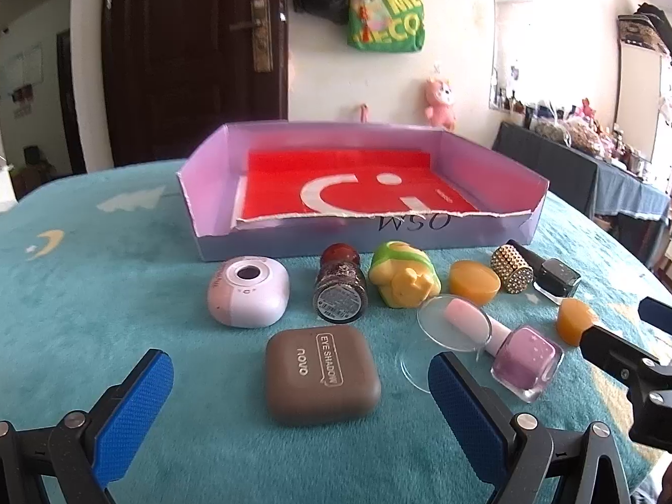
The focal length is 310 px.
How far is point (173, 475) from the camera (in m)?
0.095
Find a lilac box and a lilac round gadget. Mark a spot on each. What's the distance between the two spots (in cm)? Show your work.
Lilac box: at (507, 192), depth ≈ 27.1 cm
Lilac round gadget: at (249, 290), depth ≈ 16.0 cm
Difference across the image ≈ 26.3 cm
Depth difference = 27.1 - 16.0 = 11.1 cm
Total distance = √(difference across the image² + depth difference²) = √(26.3² + 11.1²) = 28.5 cm
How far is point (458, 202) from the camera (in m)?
0.314
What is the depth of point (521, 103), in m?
1.100
